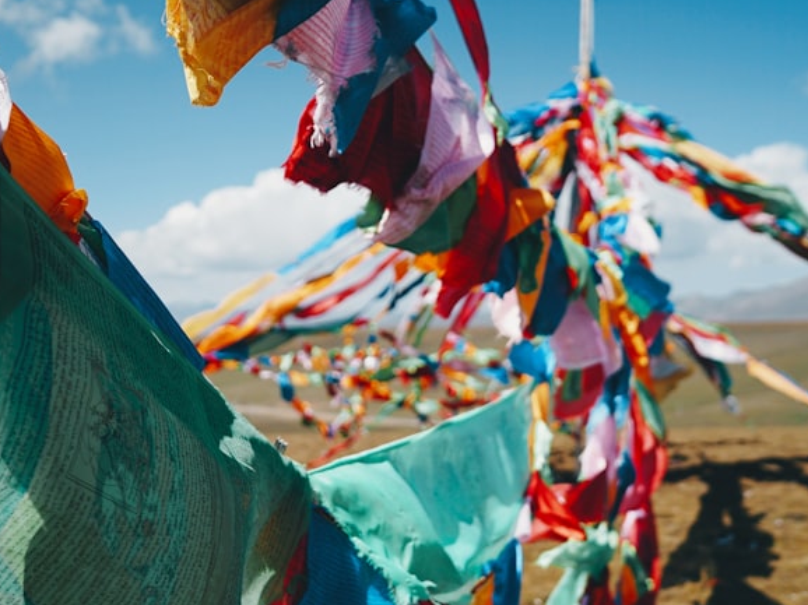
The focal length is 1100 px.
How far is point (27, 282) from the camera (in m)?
1.100
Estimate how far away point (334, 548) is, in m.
1.567
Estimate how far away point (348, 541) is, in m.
1.577
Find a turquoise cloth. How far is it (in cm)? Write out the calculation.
Location: (435, 499)
Edges: (359, 552), (530, 421)
Size in the image = sqrt((530 - 359)**2 + (552 - 421)**2) = 215 px
Actual size ~ 36.0 cm
Distance = focal length * actual size / size in the image = 1100 * 36.0 / 215 = 184.2 cm
